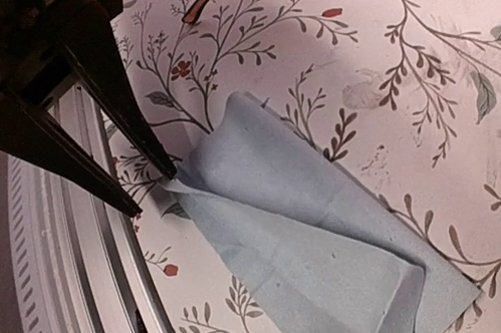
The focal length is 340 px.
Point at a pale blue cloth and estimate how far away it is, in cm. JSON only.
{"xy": [352, 287], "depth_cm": 11.9}
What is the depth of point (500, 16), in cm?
13.3
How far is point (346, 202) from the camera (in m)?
0.129
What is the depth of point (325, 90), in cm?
15.0
